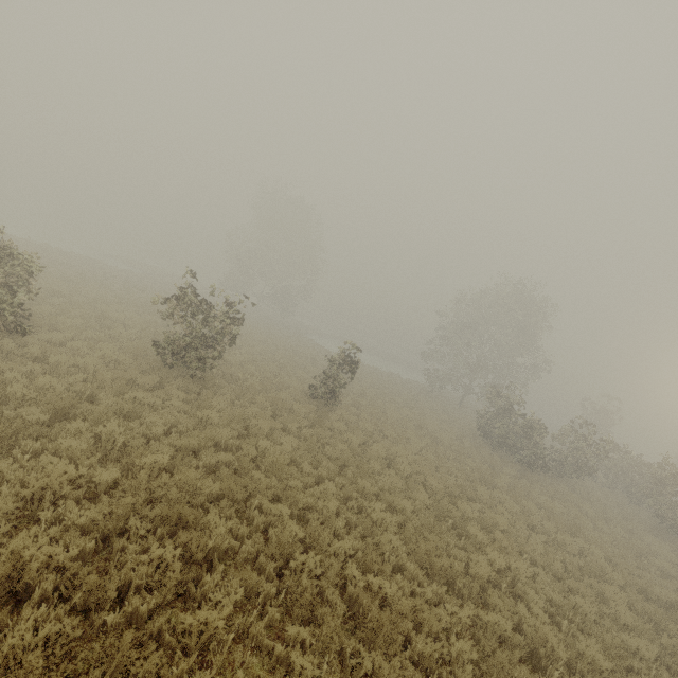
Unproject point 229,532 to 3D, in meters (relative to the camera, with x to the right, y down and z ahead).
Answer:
(-1.94, 3.42, 6.00)

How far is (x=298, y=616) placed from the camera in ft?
17.5

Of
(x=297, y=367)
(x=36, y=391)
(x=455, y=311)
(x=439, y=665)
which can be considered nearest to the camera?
(x=439, y=665)

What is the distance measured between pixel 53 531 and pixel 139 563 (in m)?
1.36

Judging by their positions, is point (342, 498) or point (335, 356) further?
point (335, 356)

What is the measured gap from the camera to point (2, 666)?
3152 millimetres

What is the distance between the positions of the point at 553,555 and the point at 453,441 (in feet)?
32.8

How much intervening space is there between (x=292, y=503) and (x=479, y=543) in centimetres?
584

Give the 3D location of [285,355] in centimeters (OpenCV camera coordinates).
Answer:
(-401, 123, 2542)

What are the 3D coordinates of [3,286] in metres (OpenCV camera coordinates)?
(-9.78, -1.53, 9.89)

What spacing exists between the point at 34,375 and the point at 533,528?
55.2ft

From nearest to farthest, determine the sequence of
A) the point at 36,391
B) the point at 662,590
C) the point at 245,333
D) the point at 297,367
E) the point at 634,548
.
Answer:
the point at 36,391, the point at 662,590, the point at 634,548, the point at 297,367, the point at 245,333

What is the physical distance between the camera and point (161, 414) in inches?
369

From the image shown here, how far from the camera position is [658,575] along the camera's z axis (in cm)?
1252

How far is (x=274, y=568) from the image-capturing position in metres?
5.96

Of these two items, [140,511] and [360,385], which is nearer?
[140,511]

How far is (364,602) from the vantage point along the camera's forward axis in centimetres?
579

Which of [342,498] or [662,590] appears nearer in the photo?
[342,498]

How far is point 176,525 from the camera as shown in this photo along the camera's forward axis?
19.8 ft

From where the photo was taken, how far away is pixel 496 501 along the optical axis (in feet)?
43.7

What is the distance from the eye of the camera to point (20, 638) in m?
3.33
